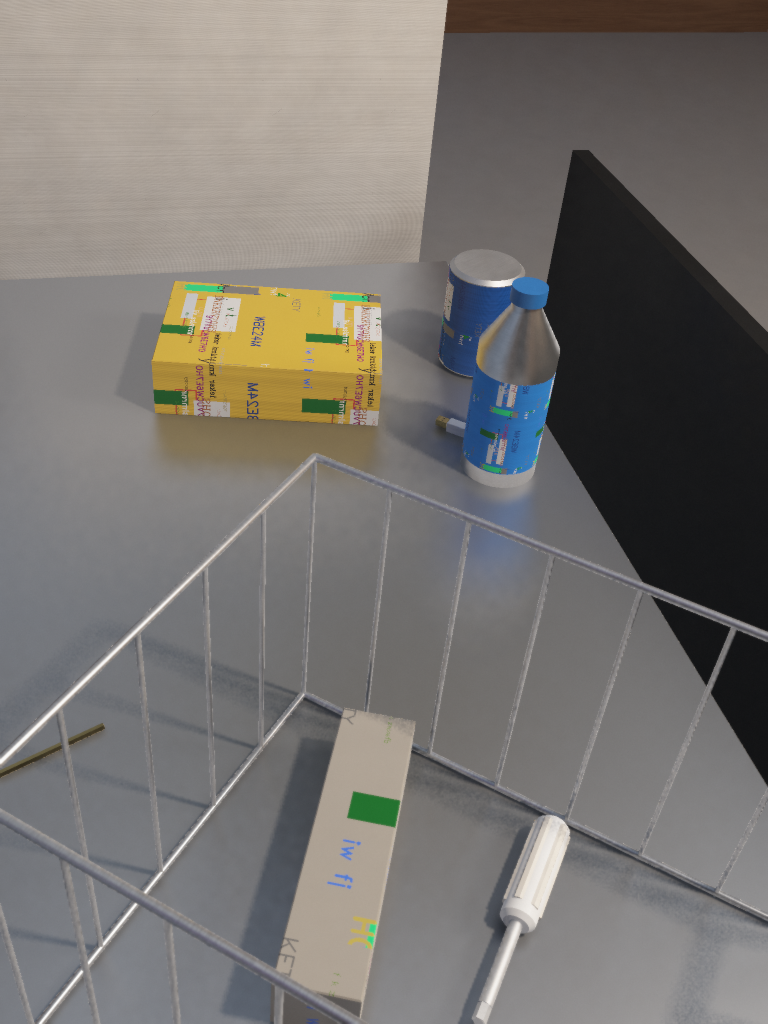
farther from lens, the spot at pixel (522, 925) or the box near (269, 354):
the box near (269, 354)
farther from lens, the bottle near (511, 390) or the spot at pixel (242, 206):
the spot at pixel (242, 206)
farther from lens, the plug near (451, 425) or the spot at pixel (396, 591):
the plug near (451, 425)
farther from lens, the spot at pixel (311, 877) or the spot at pixel (576, 261):
the spot at pixel (576, 261)
farther from lens, the spot at pixel (174, 983) or the spot at pixel (413, 743):
the spot at pixel (413, 743)
direct distance the spot at pixel (396, 591)–the bottle near (511, 390):
7.7 inches
